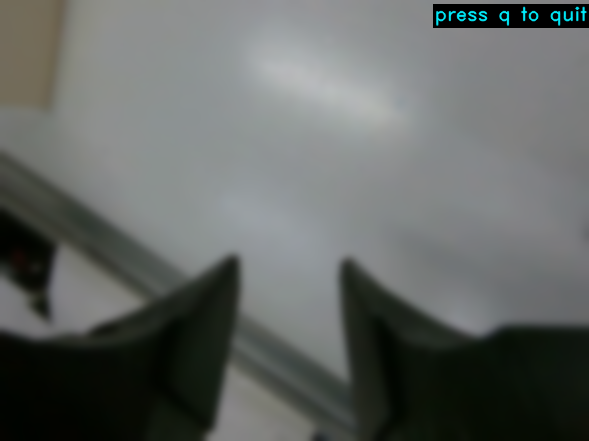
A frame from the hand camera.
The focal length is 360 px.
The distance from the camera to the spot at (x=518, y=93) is 26 cm.
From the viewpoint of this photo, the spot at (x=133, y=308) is 45 cm away.
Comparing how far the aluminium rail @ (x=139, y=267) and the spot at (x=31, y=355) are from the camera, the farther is the aluminium rail @ (x=139, y=267).
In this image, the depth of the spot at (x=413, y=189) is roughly 30 cm.
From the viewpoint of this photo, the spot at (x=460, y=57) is 27 cm away.
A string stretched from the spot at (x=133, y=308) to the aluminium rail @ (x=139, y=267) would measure 5 cm.
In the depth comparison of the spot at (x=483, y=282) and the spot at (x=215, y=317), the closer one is the spot at (x=215, y=317).
